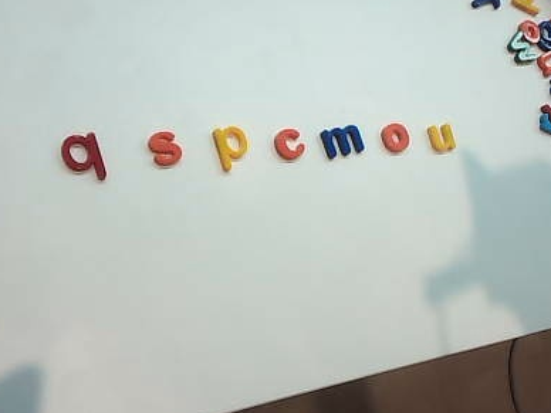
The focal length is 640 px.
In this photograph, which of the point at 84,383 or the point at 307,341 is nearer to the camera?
the point at 84,383

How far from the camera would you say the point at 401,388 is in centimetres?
129.3

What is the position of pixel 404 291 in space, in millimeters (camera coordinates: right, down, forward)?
(101, 67, 501)

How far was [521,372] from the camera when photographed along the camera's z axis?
55.50 inches

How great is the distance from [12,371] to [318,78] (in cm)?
30.4

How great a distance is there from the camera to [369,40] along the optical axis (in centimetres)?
55.2

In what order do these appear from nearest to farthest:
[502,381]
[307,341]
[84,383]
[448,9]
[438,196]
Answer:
[84,383] < [307,341] < [438,196] < [448,9] < [502,381]

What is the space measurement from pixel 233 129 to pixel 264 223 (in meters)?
0.07

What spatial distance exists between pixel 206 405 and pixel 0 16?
0.948 feet

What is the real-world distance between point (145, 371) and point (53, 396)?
5.4cm

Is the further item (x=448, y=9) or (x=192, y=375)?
(x=448, y=9)

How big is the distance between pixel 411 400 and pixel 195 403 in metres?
0.97

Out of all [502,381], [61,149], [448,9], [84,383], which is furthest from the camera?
[502,381]

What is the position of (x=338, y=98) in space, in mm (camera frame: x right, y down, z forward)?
(52, -89, 525)

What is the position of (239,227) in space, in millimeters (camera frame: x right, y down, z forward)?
(-26, 15, 466)

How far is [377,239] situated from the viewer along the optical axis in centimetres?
50.5

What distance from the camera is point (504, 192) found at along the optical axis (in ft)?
1.85

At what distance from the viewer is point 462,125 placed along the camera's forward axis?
0.57m

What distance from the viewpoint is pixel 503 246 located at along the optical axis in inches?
21.60

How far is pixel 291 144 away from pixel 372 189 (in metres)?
0.08

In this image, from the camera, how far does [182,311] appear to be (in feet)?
1.43

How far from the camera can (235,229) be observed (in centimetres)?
46.5
